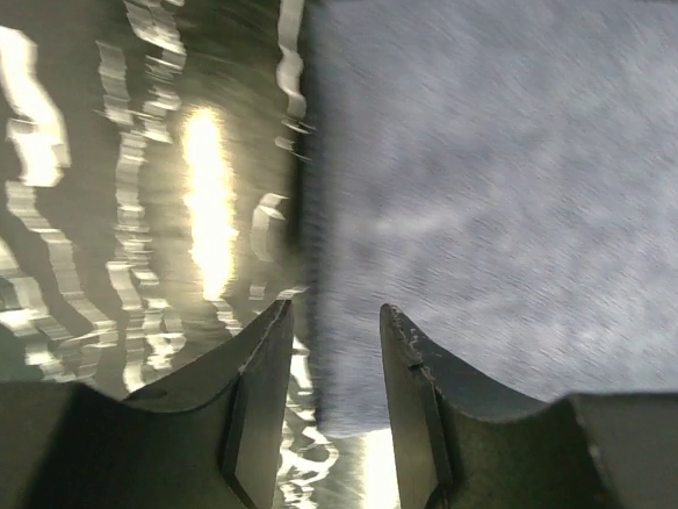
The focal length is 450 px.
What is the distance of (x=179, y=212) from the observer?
0.172m

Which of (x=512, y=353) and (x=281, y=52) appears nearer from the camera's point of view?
(x=281, y=52)

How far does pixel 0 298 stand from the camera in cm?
18.1

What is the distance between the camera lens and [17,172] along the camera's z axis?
0.533ft

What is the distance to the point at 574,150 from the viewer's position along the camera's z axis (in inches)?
6.71

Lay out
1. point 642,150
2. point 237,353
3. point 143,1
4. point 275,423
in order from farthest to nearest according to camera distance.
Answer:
point 642,150 > point 143,1 > point 275,423 > point 237,353

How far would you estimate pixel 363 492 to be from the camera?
0.234 metres

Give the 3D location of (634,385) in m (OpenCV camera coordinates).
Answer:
(0.144, 0.063, 0.216)

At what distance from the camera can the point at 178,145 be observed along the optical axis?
162 mm

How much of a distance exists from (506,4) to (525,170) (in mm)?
58

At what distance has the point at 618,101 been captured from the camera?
16.4 cm

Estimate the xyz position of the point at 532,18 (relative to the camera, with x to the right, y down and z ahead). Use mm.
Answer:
(66, -80, 153)

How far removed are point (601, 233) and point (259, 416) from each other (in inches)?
6.24

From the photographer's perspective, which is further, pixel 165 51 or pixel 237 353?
pixel 165 51

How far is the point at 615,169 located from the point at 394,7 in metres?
0.105

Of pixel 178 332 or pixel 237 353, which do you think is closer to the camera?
pixel 237 353

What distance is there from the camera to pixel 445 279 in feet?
0.619

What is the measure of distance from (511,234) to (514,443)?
15.1 cm

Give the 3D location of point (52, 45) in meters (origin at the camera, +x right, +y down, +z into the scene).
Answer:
(-0.094, -0.068, 0.148)

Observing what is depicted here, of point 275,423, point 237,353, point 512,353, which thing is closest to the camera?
point 237,353

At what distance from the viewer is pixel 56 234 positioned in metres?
0.172

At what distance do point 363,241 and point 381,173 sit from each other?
28mm

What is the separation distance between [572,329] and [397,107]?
126mm
